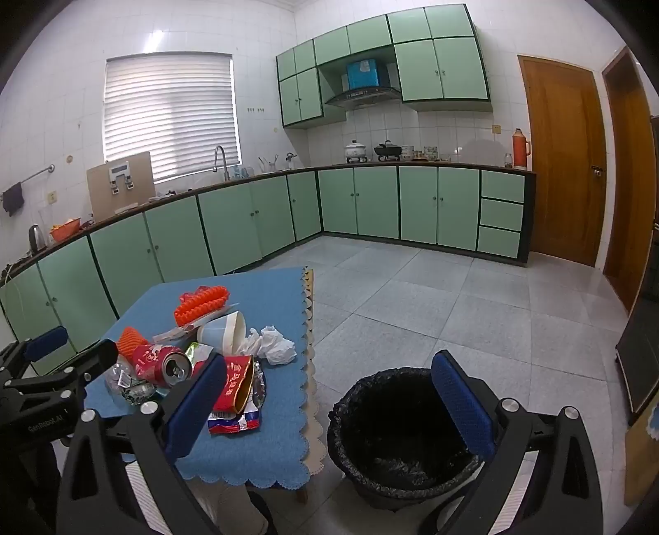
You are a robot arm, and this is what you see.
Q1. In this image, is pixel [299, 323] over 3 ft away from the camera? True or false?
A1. False

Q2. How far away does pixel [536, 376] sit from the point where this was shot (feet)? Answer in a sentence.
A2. From the lens, pixel [536, 376] is about 2.4 ft away.

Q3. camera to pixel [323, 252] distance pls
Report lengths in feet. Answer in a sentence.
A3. Pixel [323, 252] has a depth from the camera of 7.5 ft.

